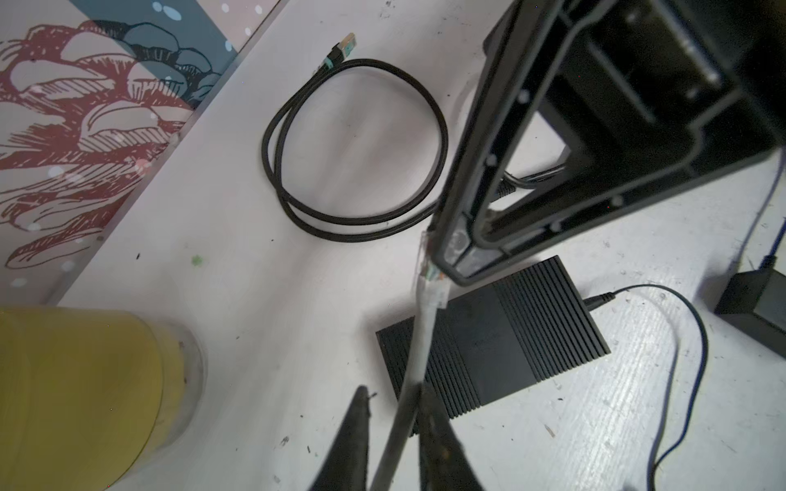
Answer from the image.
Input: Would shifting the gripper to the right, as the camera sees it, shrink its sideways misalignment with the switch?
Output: yes
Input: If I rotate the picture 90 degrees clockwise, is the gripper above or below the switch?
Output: above
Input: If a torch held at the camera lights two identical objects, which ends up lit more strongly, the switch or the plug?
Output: the plug
